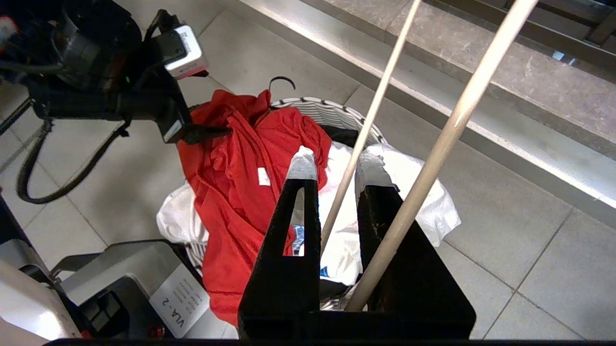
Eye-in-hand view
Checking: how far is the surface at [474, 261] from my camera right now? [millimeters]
788 millimeters
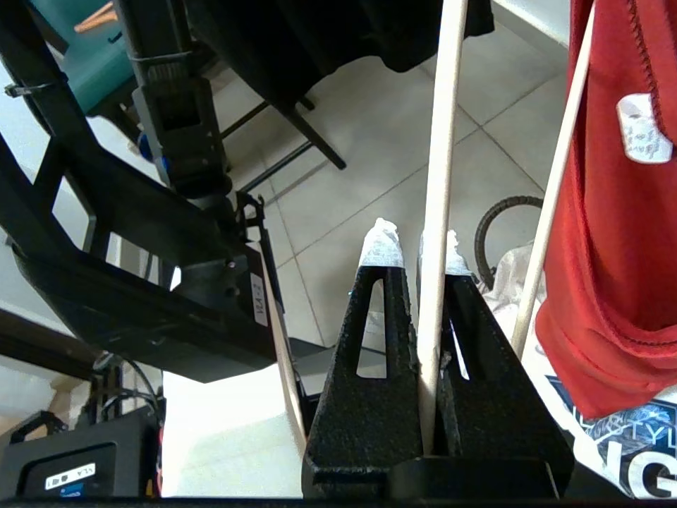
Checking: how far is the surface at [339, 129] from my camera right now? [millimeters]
1536 millimeters
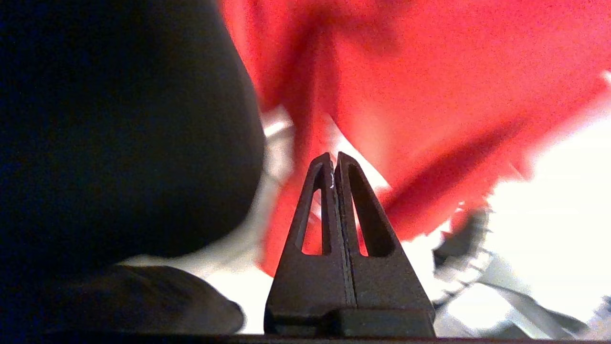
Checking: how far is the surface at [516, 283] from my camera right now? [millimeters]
675 millimeters
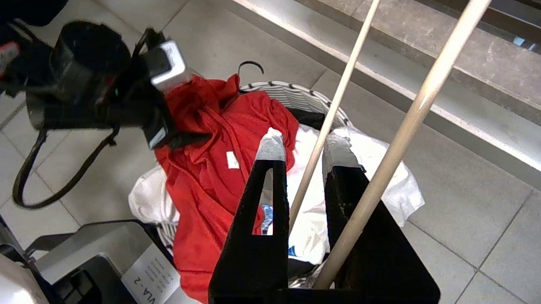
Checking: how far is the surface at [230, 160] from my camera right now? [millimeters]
478 millimeters
